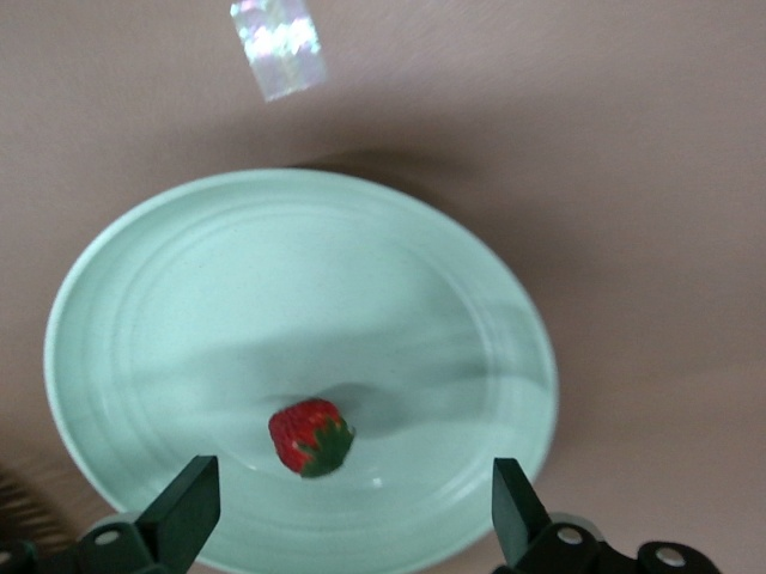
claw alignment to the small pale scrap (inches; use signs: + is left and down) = [1.0, -5.9]
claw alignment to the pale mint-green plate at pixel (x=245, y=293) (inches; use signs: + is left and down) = [1.8, -2.4]
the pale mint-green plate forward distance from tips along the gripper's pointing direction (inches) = 0.9
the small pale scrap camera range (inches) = 5.9
